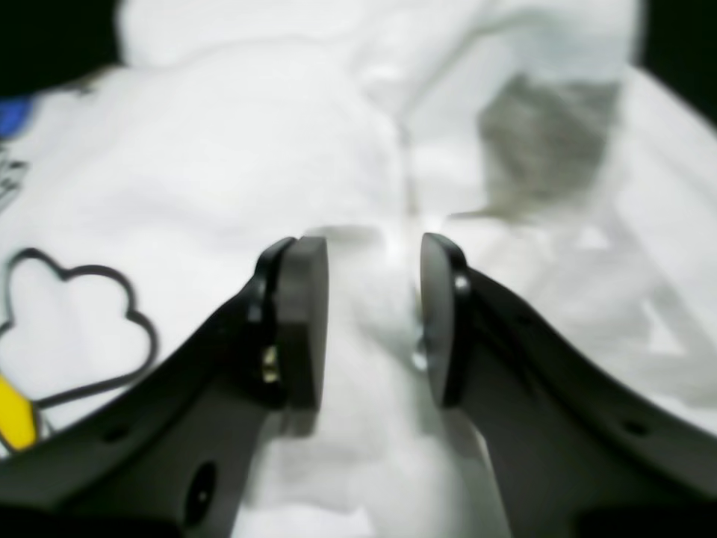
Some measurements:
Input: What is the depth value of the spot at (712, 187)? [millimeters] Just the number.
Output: 133
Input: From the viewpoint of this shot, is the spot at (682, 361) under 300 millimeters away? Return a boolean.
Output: true
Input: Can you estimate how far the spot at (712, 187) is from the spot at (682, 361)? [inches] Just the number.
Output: 2.3
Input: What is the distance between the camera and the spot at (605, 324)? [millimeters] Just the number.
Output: 134
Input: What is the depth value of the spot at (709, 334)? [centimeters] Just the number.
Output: 12.9
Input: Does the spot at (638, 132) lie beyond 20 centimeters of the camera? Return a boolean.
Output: false
